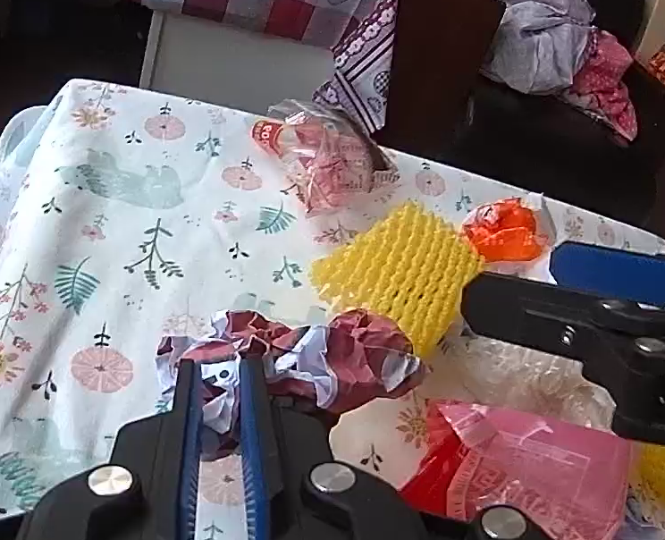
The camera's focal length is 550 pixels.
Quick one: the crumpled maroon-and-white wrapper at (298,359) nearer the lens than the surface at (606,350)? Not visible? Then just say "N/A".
No.

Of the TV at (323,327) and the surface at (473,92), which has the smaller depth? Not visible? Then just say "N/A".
N/A

